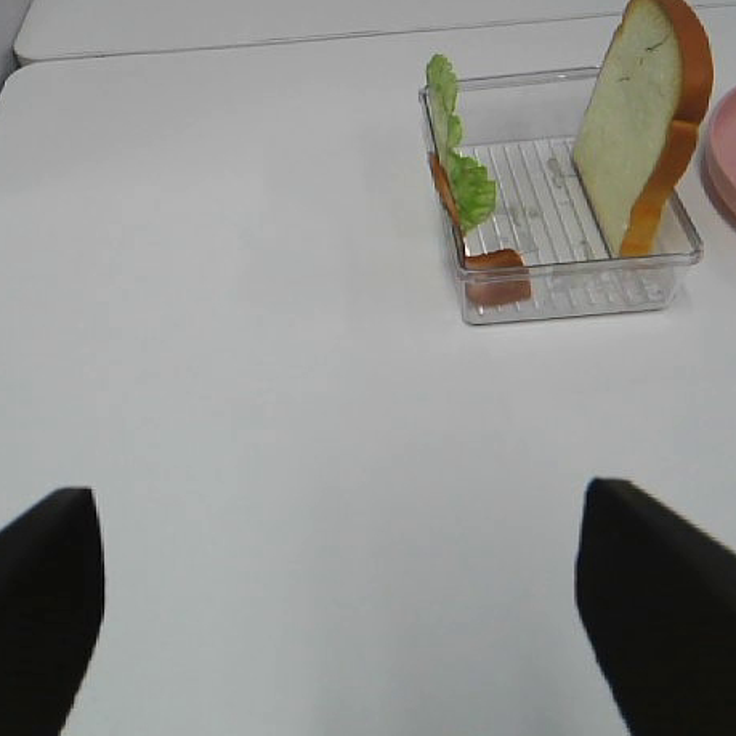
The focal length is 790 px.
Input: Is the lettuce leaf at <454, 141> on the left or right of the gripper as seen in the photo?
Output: Right, as far as I can tell.
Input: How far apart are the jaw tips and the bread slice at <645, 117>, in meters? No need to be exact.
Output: About 0.40 m straight-line.
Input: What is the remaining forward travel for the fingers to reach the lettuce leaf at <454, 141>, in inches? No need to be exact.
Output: 15 in.
